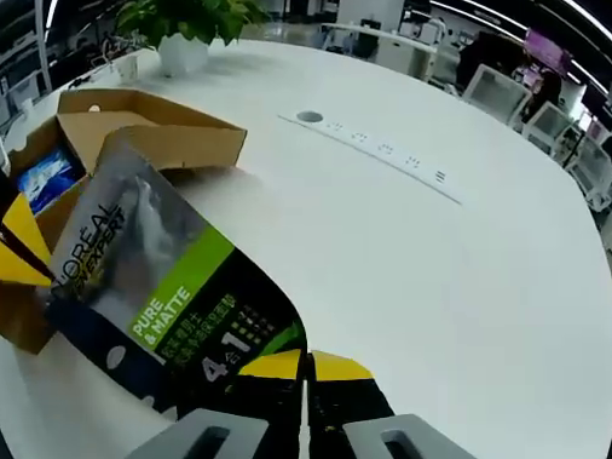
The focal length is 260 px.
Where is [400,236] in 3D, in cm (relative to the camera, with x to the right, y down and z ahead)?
(9.0, 0.7, 23.0)

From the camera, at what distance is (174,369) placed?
0.375ft

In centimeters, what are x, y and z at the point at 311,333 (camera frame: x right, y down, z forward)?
(0.4, 7.1, 16.6)

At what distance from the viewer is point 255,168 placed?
27.7 centimetres

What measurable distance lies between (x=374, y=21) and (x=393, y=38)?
239.6cm

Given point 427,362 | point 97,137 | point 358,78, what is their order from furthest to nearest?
point 358,78 → point 97,137 → point 427,362

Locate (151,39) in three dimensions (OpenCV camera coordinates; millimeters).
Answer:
(-327, -407, 357)

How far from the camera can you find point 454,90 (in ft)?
4.880

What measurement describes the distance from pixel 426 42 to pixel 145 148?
18.484 feet

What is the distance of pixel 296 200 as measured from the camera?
249 mm

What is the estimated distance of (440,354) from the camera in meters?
0.158

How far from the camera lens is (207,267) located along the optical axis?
0.119m

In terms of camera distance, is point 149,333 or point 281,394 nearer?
point 281,394

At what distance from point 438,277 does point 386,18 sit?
5552mm

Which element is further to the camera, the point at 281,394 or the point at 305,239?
the point at 305,239

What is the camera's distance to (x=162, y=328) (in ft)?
0.366

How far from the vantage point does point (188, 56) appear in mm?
496

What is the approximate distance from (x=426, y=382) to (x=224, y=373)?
0.136m

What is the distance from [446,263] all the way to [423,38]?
556.5 cm

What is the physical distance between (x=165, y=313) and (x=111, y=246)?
4.4 cm

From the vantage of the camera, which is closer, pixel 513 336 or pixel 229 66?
pixel 513 336

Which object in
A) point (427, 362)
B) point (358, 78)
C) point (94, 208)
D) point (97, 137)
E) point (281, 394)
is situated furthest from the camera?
point (358, 78)

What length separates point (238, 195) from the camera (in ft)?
0.807
